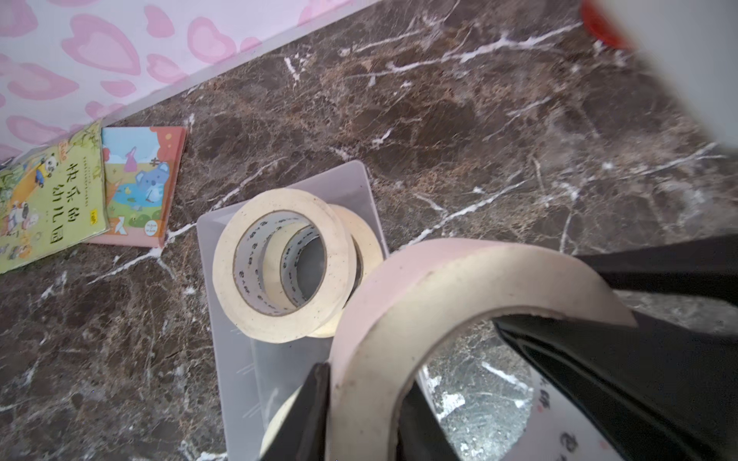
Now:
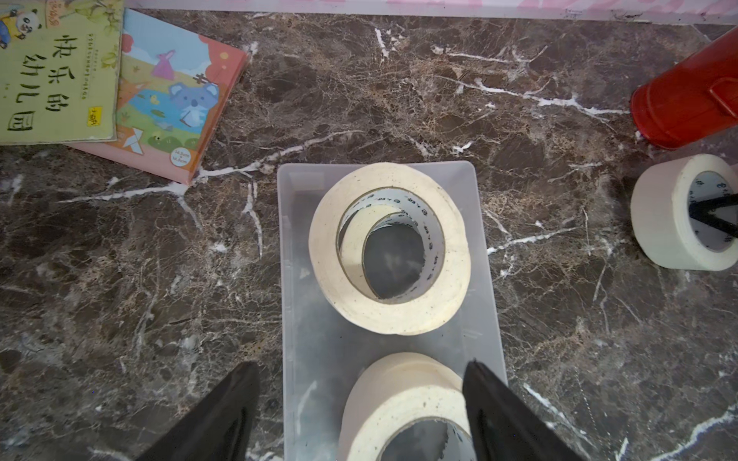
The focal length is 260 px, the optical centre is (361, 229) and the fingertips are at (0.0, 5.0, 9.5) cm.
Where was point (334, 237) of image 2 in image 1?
[230, 268]
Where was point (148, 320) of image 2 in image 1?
[151, 358]
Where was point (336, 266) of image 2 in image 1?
[235, 293]
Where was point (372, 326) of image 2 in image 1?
[268, 338]
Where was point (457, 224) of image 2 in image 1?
[335, 229]
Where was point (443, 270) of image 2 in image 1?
[326, 275]
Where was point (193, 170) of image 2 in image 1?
[162, 235]
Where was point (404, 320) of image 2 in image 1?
[295, 328]
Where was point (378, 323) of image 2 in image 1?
[273, 335]
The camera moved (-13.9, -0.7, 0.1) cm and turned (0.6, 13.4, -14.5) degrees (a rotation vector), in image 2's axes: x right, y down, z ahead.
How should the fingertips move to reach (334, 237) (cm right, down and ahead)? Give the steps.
In image 1: (230, 268)
Lens distortion: small
With the camera's turn undone = (230, 268) rotated by (-0.6, -13.4, 14.5) degrees = (135, 229)
Shift in x = 135 - 334 = -199 px
Pixels from centre = 135 - 361 = -226 px
Depth = (focal length · move right - pixels from centre · move ahead) / shift = (260 · (-13.9) - (-226) · 0.1) / (-199) = (-3614 - (-22.6)) / (-199) = -3591.4 / (-199) = 18.0 cm
Right of the camera = (x - centre x) · depth / focal length = (334 - 361) · 18.0 / 260 = -1.9 cm
Down from the camera = (y - centre y) · depth / focal length = (237 - 229) · 18.0 / 260 = 0.6 cm
Offset = (right, down, depth) - fingertips = (-1.9, 0.6, 18.0) - (0.0, 5.0, 9.5) = (-1.9, -4.4, 8.5) cm
Would closing now pinch that exact spot? no
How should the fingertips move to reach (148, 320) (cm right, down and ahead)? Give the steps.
In image 1: (151, 358)
Lens distortion: small
With the camera's turn undone = (151, 358) rotated by (-0.6, -13.4, 14.5) degrees = (-15, 317)
Shift in x = -15 - 148 = -163 px
Pixels from centre = -15 - 361 = -376 px
Depth = (focal length · move right - pixels from centre · move ahead) / shift = (260 · (-13.9) - (-376) · 0.1) / (-163) = (-3614 - (-37.6)) / (-163) = -3576.4 / (-163) = 21.9 cm
Right of the camera ≈ -18.0 cm
Down from the camera ≈ 7.3 cm
Offset = (right, down, depth) - fingertips = (-18.0, 7.3, 21.9) - (0.0, 5.0, 9.5) = (-18.0, 2.3, 12.4) cm
Would closing now pinch that exact spot? no
